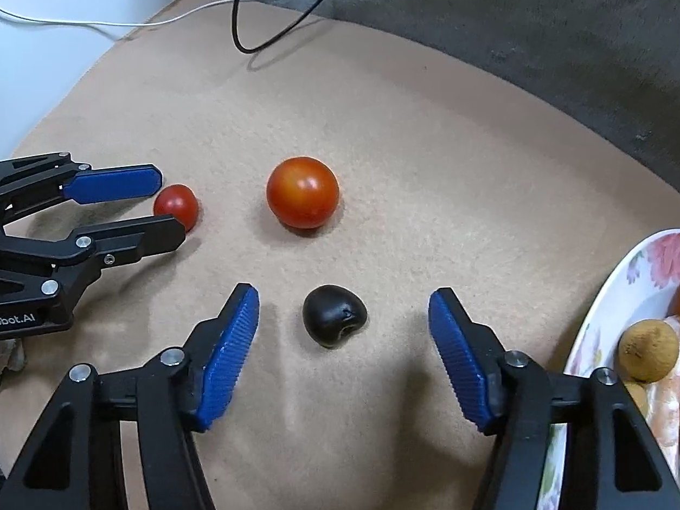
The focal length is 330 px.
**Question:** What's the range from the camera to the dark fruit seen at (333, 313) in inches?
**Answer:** 4.6 inches

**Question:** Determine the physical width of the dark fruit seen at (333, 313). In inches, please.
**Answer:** 0.9 inches

